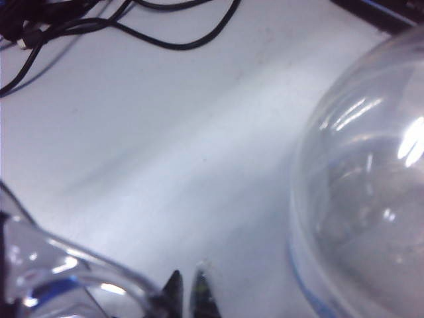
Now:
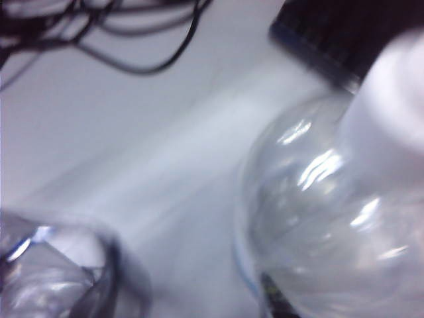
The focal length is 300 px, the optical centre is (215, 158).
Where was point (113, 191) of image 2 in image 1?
[152, 176]
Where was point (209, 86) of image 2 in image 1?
[258, 57]
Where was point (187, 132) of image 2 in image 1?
[233, 110]
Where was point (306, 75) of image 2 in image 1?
[377, 37]
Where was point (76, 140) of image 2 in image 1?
[114, 122]
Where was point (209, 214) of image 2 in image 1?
[260, 203]
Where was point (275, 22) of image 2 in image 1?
out of view
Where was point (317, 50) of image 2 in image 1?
[391, 3]
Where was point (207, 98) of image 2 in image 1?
[256, 70]
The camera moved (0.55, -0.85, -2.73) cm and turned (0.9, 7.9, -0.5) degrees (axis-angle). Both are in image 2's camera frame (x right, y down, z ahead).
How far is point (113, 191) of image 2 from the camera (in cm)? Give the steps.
Match in image 1: (152, 176)
Lens distortion: small
With the camera's turn undone = (152, 176) rotated by (-0.9, -7.9, 0.5) degrees = (107, 181)
Shift in y = 181 - 191 = -10 px
Pixels from centre = 181 - 158 = 23 px
Depth = (focal length * move down - pixels from centre * move ahead) / shift = (300 * (-0.85) - 23 * (-2.73)) / (-10) = (-255 - (-62.79)) / (-10) = -192.21 / (-10) = 19.2 cm
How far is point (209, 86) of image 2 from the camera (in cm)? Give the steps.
Match in image 1: (258, 57)
Lens distortion: small
With the camera's turn undone = (258, 57) rotated by (-0.9, -7.9, 0.5) degrees = (217, 63)
Shift in y = 63 - 86 = -23 px
Pixels from centre = 63 - 158 = -95 px
Depth = (focal length * move down - pixels from centre * move ahead) / shift = (300 * (-0.85) - (-95) * (-2.73)) / (-23) = (-255 - 259.35) / (-23) = -514.35 / (-23) = 22.4 cm
